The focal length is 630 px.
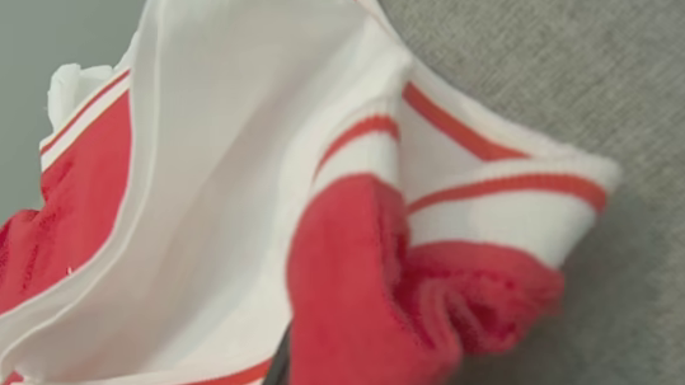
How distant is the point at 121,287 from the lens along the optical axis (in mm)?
135

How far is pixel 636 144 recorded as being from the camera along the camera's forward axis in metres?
0.10

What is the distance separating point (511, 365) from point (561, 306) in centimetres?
1.2

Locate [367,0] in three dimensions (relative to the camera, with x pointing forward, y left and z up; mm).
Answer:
(160, -6, 46)

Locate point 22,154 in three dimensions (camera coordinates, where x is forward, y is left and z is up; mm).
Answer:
(702, 358, 43)

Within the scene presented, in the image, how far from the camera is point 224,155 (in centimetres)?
13.1

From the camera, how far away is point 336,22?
12.9 centimetres

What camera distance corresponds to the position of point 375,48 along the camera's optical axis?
0.13 meters

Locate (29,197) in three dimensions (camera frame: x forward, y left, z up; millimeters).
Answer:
(742, 372, -6)

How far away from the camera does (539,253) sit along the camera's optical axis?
0.09 meters

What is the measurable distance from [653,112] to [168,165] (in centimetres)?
8.8

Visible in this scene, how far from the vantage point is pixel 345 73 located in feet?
0.43

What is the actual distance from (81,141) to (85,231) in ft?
0.17

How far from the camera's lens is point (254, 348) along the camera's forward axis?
127mm

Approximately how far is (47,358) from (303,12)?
3.89 inches

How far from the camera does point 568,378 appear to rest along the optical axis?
9.2 centimetres

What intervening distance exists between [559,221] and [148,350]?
0.10 meters

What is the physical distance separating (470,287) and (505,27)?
2.50 inches
